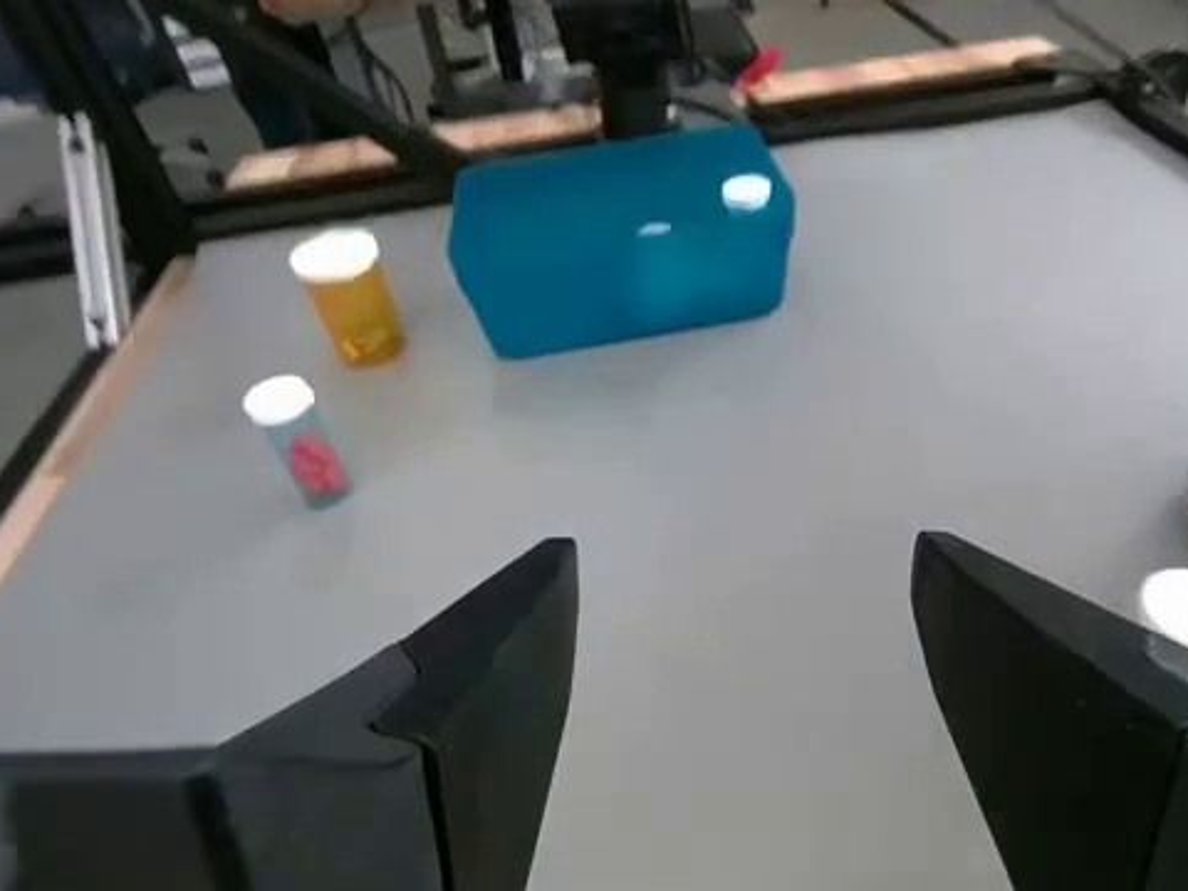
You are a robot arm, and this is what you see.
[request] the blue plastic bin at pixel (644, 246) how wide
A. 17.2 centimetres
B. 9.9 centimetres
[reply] A
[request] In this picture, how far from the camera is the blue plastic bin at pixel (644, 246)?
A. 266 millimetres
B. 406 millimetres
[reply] B
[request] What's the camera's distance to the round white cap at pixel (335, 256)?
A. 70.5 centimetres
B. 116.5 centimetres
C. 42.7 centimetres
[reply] C
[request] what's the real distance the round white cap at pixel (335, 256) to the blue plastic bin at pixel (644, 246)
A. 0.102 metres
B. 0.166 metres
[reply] B
